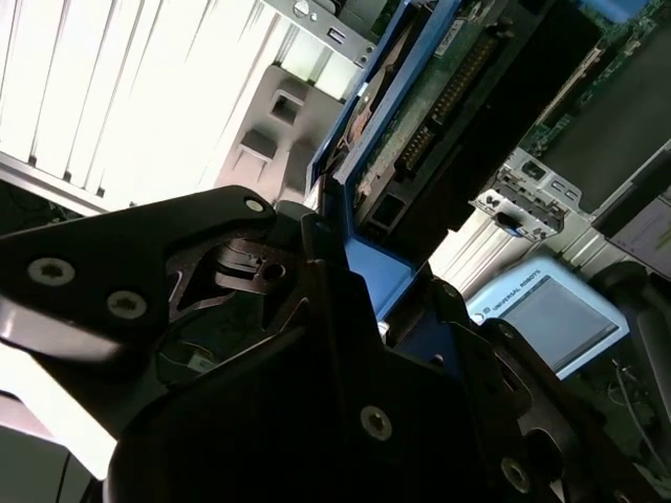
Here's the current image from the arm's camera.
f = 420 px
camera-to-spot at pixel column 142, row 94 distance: 44cm
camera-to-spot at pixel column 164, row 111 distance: 45cm
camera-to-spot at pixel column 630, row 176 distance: 32cm
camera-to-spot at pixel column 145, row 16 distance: 40cm
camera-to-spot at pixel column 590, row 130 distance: 41cm
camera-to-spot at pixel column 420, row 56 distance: 14cm
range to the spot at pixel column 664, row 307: 54cm
